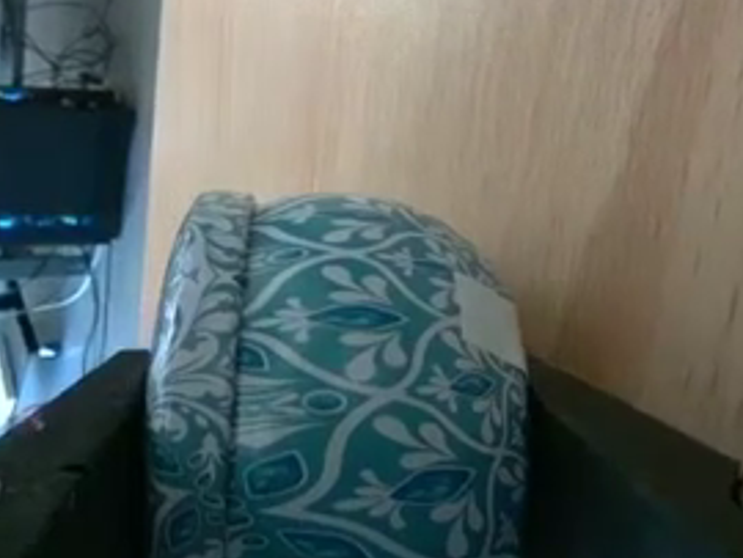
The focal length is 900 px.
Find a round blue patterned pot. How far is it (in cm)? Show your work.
Pixel: (337, 361)
Endpoints: (151, 452), (525, 461)
Size in the image = sqrt((525 - 151)^2 + (461 - 452)^2) = 374 px
True size ≈ 3.7 cm
Depth = focal length * true size / size in the image = 900 * 3.7 / 374 = 8.9 cm
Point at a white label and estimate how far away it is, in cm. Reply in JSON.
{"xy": [485, 306], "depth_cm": 9.6}
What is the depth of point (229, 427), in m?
0.085
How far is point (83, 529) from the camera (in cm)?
7.1
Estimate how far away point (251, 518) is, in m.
0.084
